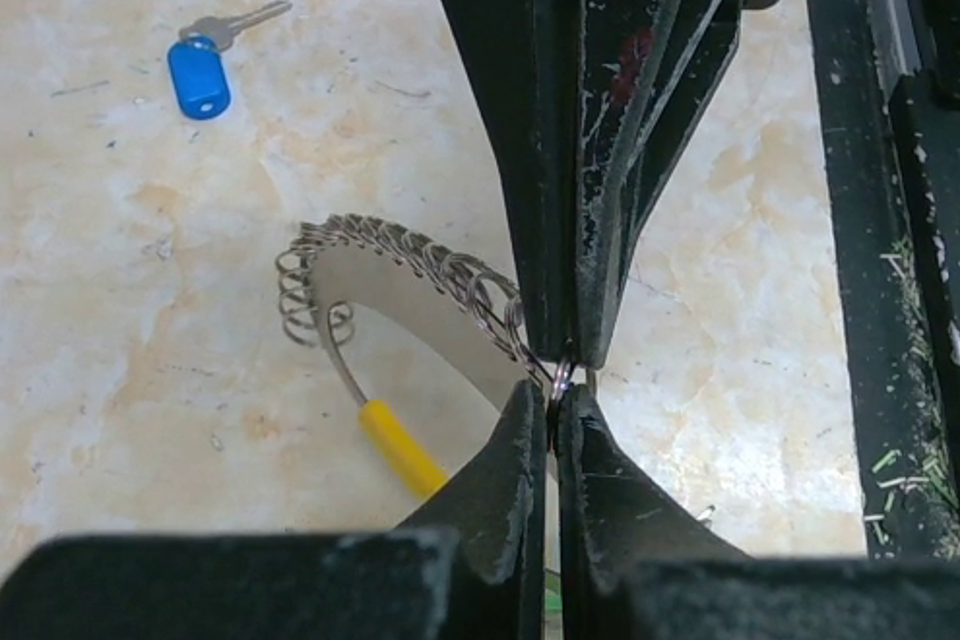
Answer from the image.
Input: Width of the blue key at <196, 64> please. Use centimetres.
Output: I'd say 2.2cm.
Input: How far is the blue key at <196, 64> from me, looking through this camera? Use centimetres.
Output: Approximately 33.4cm.
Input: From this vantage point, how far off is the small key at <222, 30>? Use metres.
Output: I'd estimate 0.351m.
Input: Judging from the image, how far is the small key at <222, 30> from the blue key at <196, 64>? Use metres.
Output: Estimated: 0.028m.
